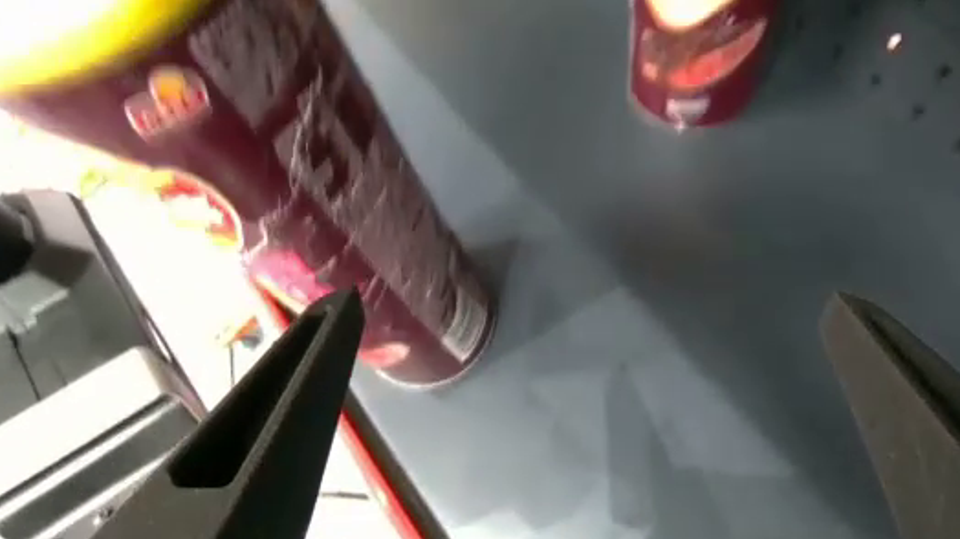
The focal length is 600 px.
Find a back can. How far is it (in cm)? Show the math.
Location: (706, 63)
Edge pixels: (631, 62), (763, 62)
Size in the image = 763 - 631 = 132 px
Actual size: about 6.3 cm
Depth = focal length * actual size / size in the image = 600 * 6.3 / 132 = 28.6 cm
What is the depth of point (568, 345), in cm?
29.1
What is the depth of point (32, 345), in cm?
41.8
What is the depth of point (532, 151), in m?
0.336
